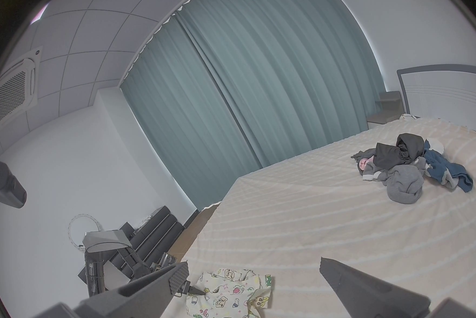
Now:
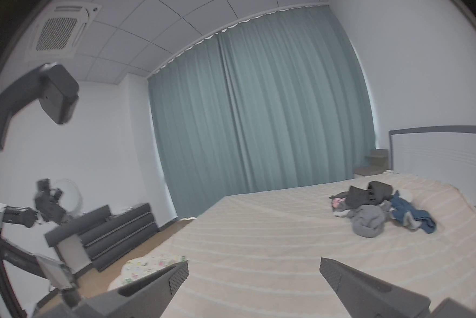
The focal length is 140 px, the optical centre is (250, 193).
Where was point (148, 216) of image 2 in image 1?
[169, 218]
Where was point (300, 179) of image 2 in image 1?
[312, 140]
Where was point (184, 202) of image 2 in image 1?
[200, 193]
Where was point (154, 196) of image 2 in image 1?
[168, 196]
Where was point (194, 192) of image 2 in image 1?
[206, 181]
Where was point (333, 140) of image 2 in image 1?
[339, 90]
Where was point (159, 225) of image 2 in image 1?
[182, 223]
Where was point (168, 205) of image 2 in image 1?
[184, 200]
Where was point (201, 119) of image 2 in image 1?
[188, 105]
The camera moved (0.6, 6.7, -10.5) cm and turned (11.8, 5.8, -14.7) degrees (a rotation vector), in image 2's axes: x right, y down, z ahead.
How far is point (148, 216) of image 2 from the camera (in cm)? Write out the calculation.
Same point in image 1: (169, 218)
Lens distortion: too large to triangulate
Depth: about 201.1 cm
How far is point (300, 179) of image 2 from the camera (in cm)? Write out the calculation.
Same point in image 1: (312, 140)
Lens distortion: too large to triangulate
Depth: about 170.4 cm
